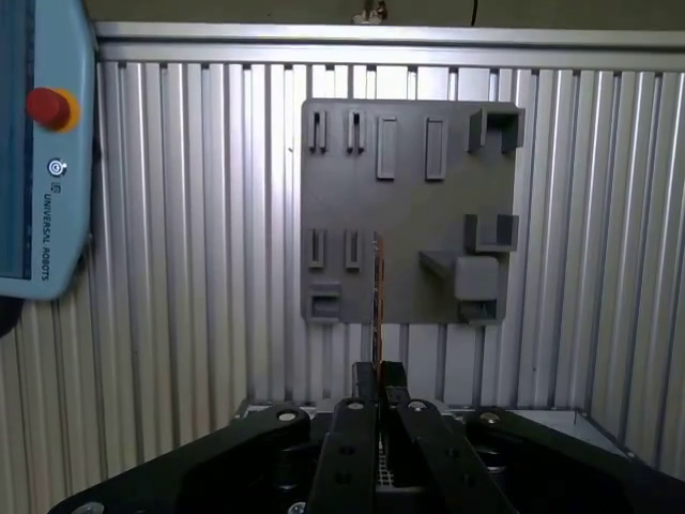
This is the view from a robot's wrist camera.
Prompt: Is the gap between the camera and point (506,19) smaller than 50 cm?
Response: Yes

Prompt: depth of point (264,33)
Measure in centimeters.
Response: 39.7 cm

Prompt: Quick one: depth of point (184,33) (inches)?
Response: 15.6 in

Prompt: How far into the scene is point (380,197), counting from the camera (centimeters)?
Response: 40.9 cm

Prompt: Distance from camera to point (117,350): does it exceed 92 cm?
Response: No

